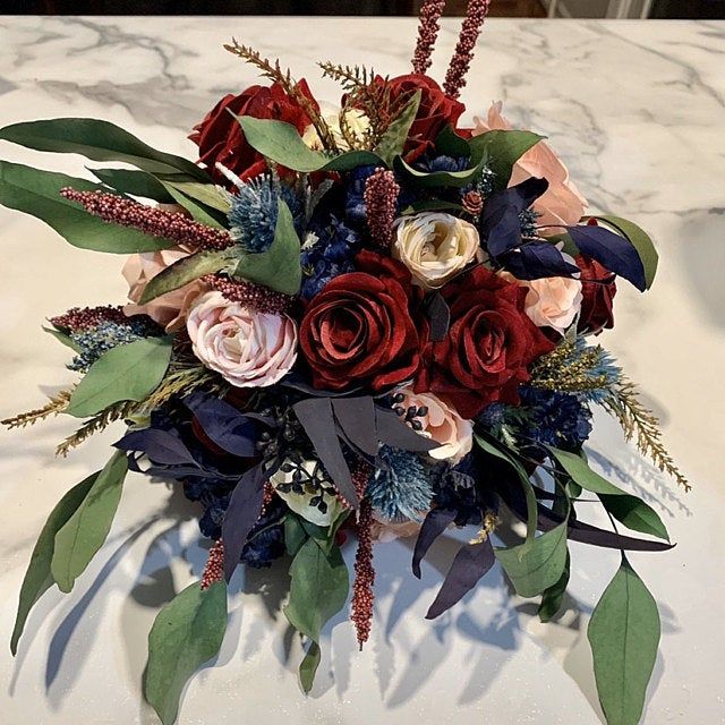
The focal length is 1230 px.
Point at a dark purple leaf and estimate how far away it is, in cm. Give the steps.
Position in the image: (241, 515)
Endpoints: (227, 580), (257, 465)
Size in the image = √((257 − 227)² + (580 − 465)²) = 119 px
Real size ≈ 7.4 cm
Distance from the camera = focal length × real size ÷ size in the image = 1230 × 7.4 ÷ 119 = 76.5 cm
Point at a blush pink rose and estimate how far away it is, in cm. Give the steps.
Position in the image: (544, 168)
Endpoints: (488, 109), (577, 221)
Size in the image = √((577 − 488)² + (221 − 109)²) = 143 px
Real size ≈ 9.3 cm
Distance from the camera = focal length × real size ÷ size in the image = 1230 × 9.3 ÷ 143 = 80.0 cm
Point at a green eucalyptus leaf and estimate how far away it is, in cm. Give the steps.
Position in the image: (44, 555)
Endpoints: (10, 650), (96, 471)
Size in the image = √((96 − 10)² + (650 − 471)²) = 199 px
Real size ≈ 13.1 cm
Distance from the camera = focal length × real size ÷ size in the image = 1230 × 13.1 ÷ 199 = 81.0 cm
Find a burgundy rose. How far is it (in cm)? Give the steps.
Position in the image: (482, 344)
Endpoints: (460, 414), (503, 280)
Size in the image = √((503 − 460)² + (414 − 280)²) = 141 px
Real size ≈ 8.6 cm
Distance from the camera = focal length × real size ÷ size in the image = 1230 × 8.6 ÷ 141 = 75.0 cm
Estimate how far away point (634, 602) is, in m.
0.813
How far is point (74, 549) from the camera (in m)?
0.783
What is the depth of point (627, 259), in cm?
75.1
